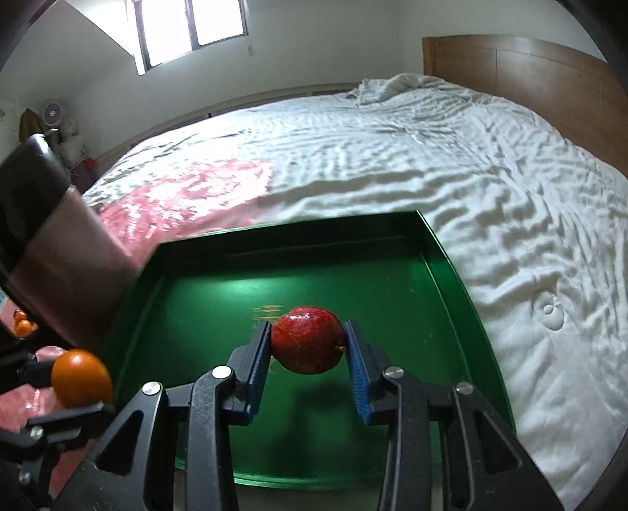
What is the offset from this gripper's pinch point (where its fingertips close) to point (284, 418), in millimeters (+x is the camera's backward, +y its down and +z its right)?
(-6, 65, -16)

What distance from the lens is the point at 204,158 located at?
0.534 meters

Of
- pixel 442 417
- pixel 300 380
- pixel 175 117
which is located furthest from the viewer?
pixel 175 117

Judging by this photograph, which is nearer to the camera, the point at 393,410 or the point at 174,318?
the point at 393,410

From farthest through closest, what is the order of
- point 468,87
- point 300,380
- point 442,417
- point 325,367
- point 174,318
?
point 468,87 > point 174,318 > point 300,380 > point 325,367 > point 442,417

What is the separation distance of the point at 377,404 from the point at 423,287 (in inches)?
6.02

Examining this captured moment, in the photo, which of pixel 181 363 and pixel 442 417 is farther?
pixel 181 363

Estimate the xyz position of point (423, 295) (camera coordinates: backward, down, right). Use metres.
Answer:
(-0.190, 0.028, 0.100)

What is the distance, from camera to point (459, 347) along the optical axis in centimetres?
14.8

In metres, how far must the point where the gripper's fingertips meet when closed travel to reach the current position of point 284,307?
0.077

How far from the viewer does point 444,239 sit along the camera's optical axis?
0.737ft

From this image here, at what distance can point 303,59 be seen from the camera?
1.333 meters

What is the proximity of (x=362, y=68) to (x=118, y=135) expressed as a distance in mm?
2169

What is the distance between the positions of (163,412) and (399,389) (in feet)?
0.262

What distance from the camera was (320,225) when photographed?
24.0cm

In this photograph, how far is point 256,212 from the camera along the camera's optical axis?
0.983 feet

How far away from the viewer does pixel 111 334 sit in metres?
0.162

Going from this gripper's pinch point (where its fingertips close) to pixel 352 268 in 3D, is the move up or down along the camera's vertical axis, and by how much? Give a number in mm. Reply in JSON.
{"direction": "up", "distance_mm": 32}

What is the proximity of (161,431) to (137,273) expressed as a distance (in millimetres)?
237

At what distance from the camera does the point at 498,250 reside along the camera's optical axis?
19.8 centimetres

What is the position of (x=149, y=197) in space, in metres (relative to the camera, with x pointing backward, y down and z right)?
(-0.407, -0.136, -0.324)

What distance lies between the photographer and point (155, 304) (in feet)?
0.738

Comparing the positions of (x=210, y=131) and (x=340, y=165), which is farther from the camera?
(x=210, y=131)

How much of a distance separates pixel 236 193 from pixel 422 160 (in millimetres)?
307

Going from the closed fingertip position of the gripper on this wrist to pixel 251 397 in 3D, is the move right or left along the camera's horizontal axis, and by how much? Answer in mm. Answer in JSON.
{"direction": "left", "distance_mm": 20}

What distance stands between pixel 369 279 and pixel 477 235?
0.457 ft

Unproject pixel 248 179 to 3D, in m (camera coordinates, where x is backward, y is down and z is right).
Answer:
(-0.373, -0.138, -0.097)
